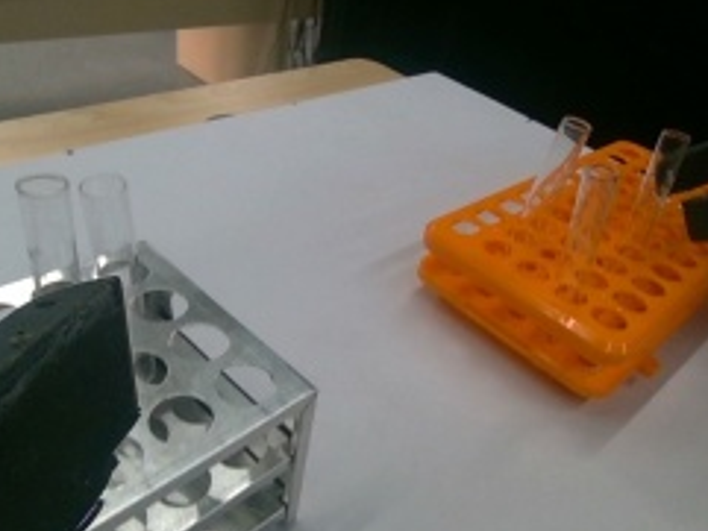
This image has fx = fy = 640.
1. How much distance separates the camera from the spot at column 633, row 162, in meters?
0.459
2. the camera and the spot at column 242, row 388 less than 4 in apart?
no
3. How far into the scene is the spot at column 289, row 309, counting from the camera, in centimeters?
34.7
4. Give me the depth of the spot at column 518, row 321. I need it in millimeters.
334
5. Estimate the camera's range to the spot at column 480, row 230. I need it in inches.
13.9
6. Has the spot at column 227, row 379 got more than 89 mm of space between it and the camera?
yes
